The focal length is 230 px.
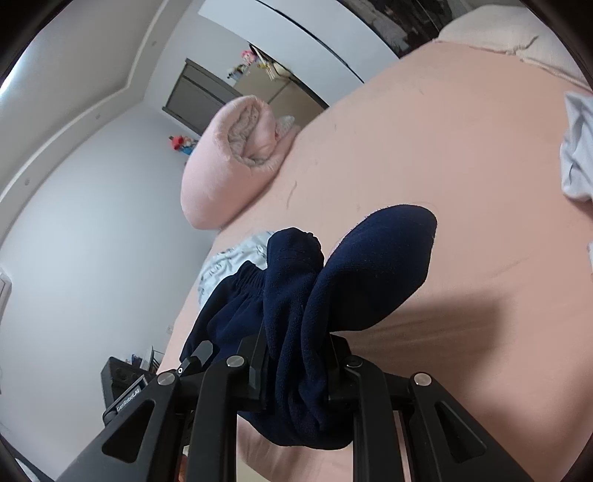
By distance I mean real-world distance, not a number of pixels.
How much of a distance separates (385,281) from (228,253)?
41.3cm

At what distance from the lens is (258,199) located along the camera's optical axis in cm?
94.1

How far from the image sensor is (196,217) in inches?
40.02

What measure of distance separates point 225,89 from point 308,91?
104.9cm

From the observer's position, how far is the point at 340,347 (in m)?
0.088

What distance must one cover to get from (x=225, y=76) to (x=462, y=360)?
102.85 inches

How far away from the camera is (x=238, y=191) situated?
879 millimetres

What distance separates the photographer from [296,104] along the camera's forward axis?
163.9cm

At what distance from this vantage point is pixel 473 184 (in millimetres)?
185

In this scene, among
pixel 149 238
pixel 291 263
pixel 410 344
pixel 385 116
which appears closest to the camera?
pixel 291 263

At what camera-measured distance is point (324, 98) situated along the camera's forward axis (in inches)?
59.58

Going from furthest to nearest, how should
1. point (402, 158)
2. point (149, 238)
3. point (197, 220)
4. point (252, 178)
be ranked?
point (149, 238) > point (197, 220) > point (252, 178) > point (402, 158)

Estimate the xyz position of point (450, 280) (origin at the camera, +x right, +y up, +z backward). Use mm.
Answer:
(136, -22, -166)

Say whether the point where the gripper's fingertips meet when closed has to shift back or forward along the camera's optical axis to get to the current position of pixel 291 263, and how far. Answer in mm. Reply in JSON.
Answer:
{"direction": "back", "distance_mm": 26}

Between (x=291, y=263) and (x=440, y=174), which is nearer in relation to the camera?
(x=291, y=263)

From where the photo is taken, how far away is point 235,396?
0.064 meters

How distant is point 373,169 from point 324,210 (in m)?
0.122

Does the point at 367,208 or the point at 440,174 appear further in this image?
the point at 367,208

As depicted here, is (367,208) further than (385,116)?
No

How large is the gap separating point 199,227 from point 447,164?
1.103 metres

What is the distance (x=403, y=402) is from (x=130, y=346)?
209.5 centimetres

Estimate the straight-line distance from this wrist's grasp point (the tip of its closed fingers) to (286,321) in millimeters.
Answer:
41

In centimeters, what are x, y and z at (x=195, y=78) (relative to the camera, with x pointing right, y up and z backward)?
(-111.8, 196.6, -176.1)

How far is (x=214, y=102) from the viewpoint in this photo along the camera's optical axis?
2.045 metres

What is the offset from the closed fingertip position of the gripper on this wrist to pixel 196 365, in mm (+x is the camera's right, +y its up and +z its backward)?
(-75, -46, -14)

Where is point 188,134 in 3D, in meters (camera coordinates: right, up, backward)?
(-1.361, 1.539, -2.361)

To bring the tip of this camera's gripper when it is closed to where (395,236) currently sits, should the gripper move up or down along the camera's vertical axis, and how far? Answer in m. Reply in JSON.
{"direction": "up", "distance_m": 0.044}
